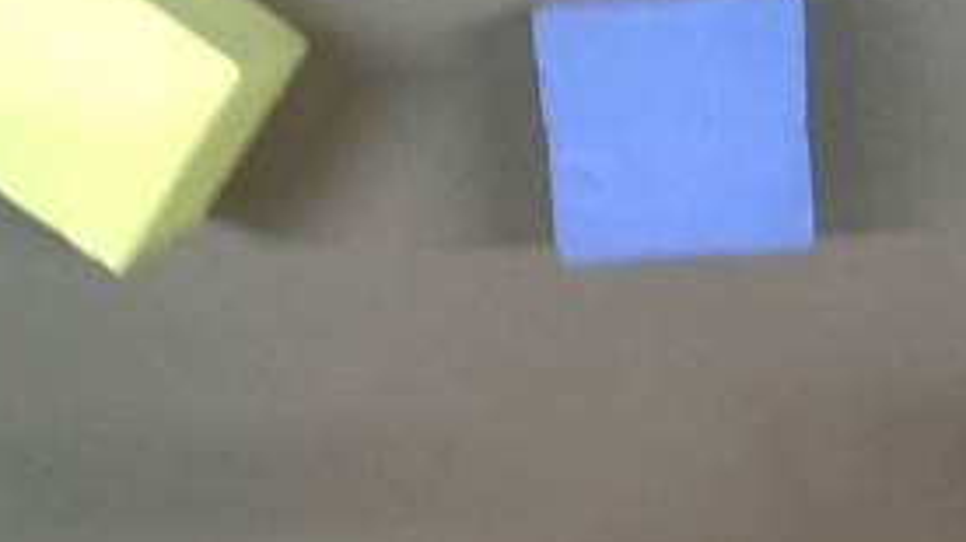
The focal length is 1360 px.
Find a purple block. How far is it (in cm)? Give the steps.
Pixel: (677, 117)
Edge pixels: (549, 130), (807, 114)
Span in pixels = √((807 - 549)² + (130 - 114)²) = 258 px
Real span ≈ 5.8 cm
Depth = focal length × real span / span in pixels = 1360 × 5.8 / 258 = 30.6 cm
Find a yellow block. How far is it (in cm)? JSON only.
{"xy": [92, 75], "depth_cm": 30.4}
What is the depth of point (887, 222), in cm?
36.9
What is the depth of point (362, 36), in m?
0.358
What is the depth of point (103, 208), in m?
0.315
